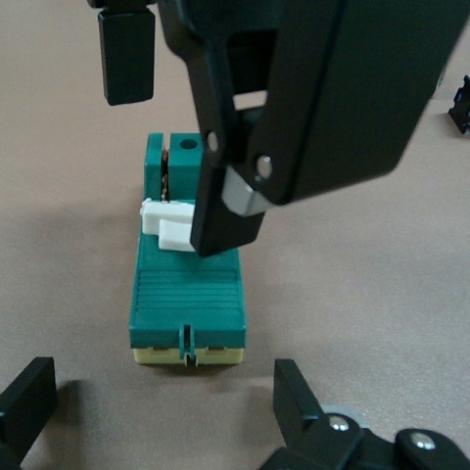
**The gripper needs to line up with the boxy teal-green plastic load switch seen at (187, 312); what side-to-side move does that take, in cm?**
right 1.1

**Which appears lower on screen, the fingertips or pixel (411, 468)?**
pixel (411, 468)

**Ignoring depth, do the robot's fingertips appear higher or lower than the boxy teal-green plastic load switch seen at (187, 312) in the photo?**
lower

